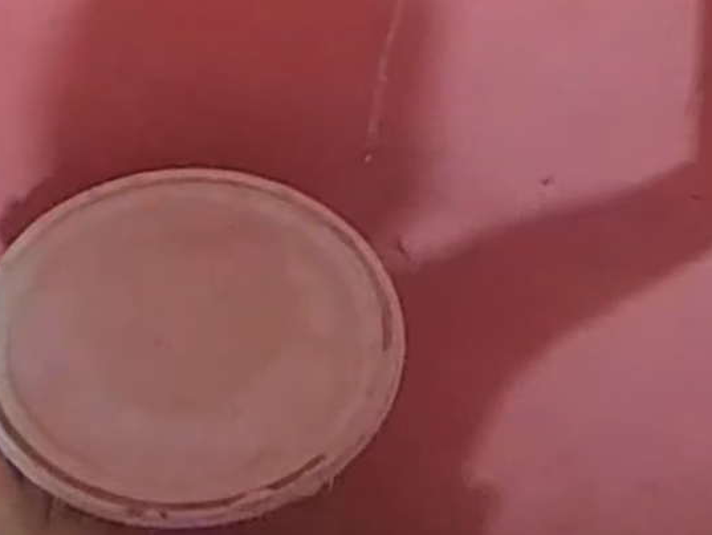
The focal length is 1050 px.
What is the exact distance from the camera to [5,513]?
40.3cm

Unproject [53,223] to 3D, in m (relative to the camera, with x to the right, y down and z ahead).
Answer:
(-0.142, -0.021, 0.484)

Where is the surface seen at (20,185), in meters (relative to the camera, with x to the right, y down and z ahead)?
(-0.190, -0.047, 0.579)

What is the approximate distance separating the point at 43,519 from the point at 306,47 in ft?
0.861

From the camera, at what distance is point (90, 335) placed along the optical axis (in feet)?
1.466

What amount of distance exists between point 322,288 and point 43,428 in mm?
135

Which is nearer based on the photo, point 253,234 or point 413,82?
point 253,234

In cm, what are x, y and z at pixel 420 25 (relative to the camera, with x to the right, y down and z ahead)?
(3.1, -11.6, 51.7)

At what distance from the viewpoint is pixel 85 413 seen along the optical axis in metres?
0.420

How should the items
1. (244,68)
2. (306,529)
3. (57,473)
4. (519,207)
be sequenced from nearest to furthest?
(57,473)
(244,68)
(519,207)
(306,529)

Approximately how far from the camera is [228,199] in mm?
502

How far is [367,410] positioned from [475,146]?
239 mm

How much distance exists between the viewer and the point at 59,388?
426mm

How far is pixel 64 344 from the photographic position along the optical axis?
1.446 ft

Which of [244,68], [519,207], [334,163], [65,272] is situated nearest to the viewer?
[65,272]

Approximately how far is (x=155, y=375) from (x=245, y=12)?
18.6cm

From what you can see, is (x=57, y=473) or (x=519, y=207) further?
(x=519, y=207)

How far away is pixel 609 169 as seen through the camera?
66.1 centimetres

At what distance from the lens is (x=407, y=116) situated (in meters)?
0.580

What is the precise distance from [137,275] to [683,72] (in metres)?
0.316

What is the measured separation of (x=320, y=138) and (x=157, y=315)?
0.566 feet

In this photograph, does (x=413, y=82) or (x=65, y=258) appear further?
(x=413, y=82)

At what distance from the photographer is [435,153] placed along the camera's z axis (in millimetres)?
614
